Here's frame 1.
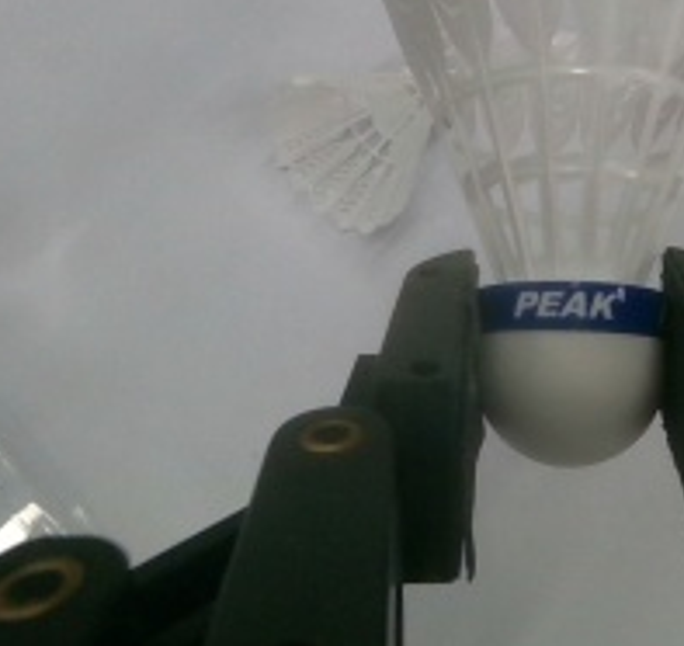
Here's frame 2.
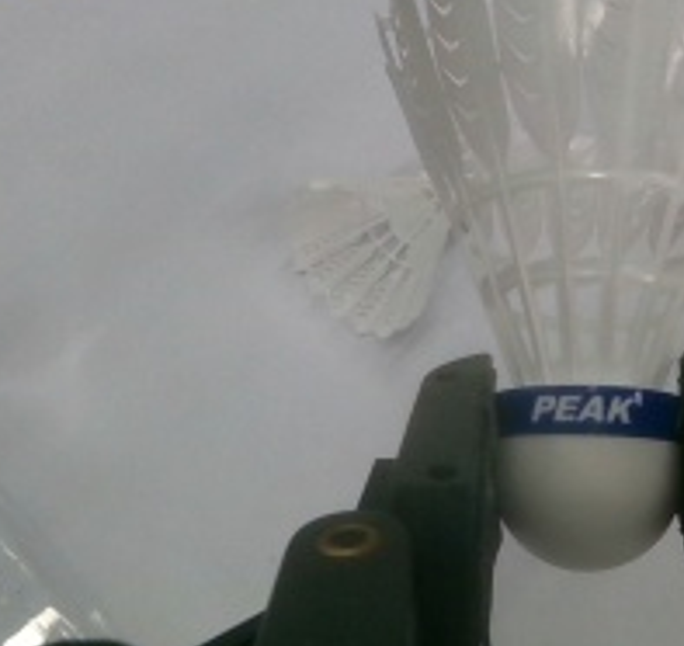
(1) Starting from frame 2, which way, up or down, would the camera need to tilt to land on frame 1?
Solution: Down.
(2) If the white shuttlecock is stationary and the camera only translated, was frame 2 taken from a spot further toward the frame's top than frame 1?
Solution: Yes.
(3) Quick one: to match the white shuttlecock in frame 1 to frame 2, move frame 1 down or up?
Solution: Down.
